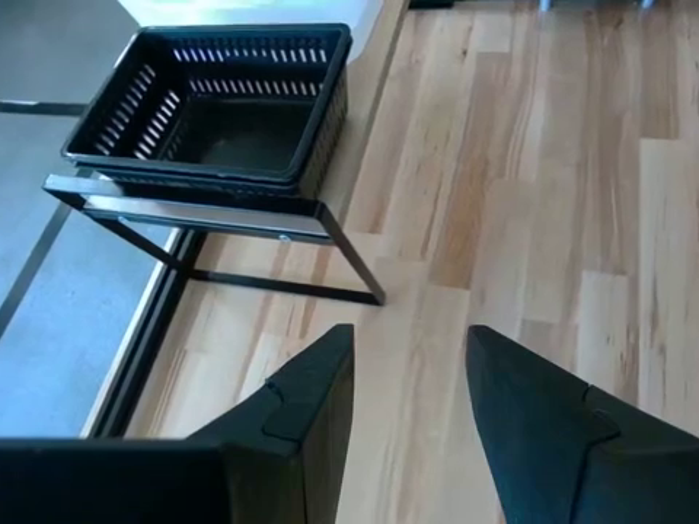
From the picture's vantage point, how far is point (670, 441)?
0.183 ft

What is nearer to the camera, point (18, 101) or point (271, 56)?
point (271, 56)

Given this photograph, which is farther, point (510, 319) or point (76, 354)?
point (76, 354)

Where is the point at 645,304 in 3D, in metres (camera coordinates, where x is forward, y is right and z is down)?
(0.360, 0.236, 0.034)

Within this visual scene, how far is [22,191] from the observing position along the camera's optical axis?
2045 millimetres

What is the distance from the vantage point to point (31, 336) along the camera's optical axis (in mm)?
1682

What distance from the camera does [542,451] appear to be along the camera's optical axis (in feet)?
0.22

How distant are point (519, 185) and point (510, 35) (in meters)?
0.21

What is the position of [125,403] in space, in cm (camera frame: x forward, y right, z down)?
(42.9, -19.9, 12.7)

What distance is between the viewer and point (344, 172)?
1.008 ft

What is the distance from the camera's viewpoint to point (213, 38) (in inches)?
12.34

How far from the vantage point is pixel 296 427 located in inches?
2.41

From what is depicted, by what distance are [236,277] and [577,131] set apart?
362 mm

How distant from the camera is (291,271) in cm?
45.8

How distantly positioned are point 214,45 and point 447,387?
0.988 feet

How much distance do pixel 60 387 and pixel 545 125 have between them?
1665 millimetres

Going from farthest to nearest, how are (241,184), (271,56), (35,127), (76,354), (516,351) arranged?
1. (35,127)
2. (76,354)
3. (271,56)
4. (241,184)
5. (516,351)

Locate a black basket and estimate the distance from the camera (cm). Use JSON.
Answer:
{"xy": [211, 101], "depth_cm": 35.6}
